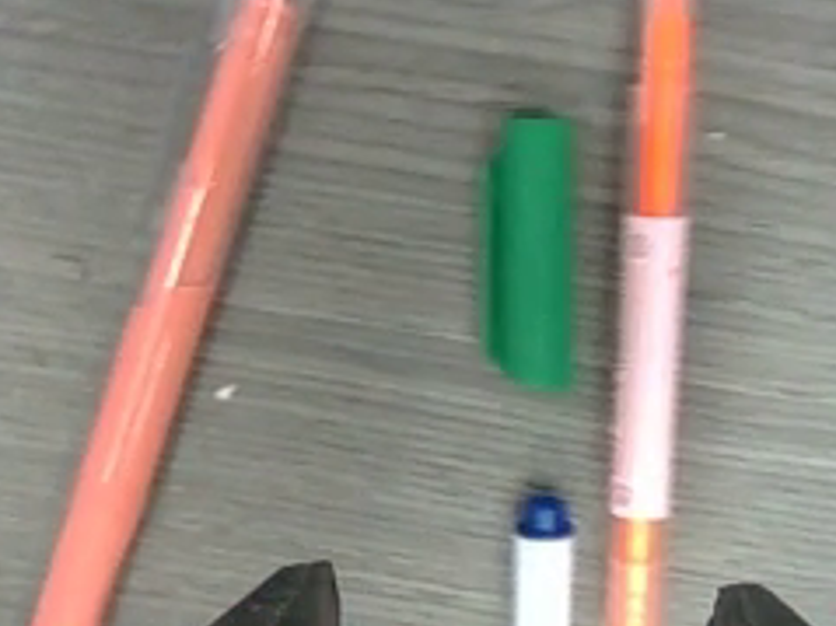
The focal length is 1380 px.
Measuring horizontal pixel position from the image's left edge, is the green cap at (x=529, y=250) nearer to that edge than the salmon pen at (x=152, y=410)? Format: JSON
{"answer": "no"}
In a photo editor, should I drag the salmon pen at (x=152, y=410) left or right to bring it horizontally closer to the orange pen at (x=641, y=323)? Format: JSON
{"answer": "right"}
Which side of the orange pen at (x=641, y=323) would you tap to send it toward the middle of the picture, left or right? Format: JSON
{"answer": "right"}
